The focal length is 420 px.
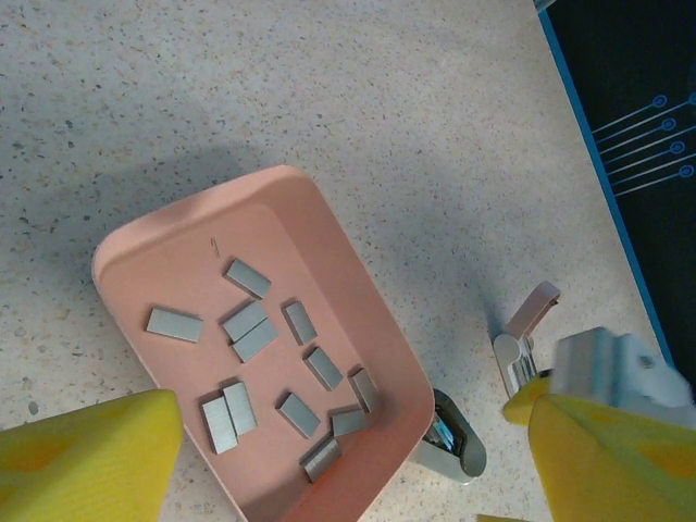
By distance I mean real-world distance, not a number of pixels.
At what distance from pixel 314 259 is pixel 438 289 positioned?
0.13 metres

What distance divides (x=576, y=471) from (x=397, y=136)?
0.34 metres

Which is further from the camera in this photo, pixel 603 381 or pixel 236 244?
pixel 236 244

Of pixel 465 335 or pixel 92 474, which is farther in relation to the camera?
pixel 465 335

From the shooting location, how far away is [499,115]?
1.647 feet

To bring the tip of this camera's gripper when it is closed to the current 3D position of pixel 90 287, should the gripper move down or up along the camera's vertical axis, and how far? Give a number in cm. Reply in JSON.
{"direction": "up", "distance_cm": 2.1}

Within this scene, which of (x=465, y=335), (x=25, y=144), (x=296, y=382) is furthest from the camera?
(x=465, y=335)

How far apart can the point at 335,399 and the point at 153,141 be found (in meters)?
0.19

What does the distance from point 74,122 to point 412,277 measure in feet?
0.81

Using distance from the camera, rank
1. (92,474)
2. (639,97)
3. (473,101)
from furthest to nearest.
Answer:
(639,97) → (473,101) → (92,474)

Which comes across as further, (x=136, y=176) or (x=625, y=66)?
(x=625, y=66)

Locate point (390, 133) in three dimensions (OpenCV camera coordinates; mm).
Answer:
(38, -113, 375)

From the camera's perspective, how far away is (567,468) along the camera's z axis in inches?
3.07

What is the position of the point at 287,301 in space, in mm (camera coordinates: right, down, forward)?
(-38, 26, 268)

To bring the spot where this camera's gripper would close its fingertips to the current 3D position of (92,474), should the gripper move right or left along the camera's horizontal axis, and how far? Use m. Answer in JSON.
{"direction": "left", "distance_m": 0.040}

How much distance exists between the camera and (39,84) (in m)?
0.22

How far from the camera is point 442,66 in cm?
45.4

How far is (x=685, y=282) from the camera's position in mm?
621

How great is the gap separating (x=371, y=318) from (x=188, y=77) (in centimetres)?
19.3

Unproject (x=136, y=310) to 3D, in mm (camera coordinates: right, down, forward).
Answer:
(-108, 26, 216)

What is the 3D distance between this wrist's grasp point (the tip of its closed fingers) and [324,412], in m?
0.18

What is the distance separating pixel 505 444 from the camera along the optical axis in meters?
0.36

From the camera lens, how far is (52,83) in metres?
0.22

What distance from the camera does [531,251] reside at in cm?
46.4

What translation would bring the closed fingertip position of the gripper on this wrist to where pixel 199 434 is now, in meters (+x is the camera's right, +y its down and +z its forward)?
(-0.079, 0.056, 0.126)

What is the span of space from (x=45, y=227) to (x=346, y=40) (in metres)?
0.28

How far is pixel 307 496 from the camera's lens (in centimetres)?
24.0
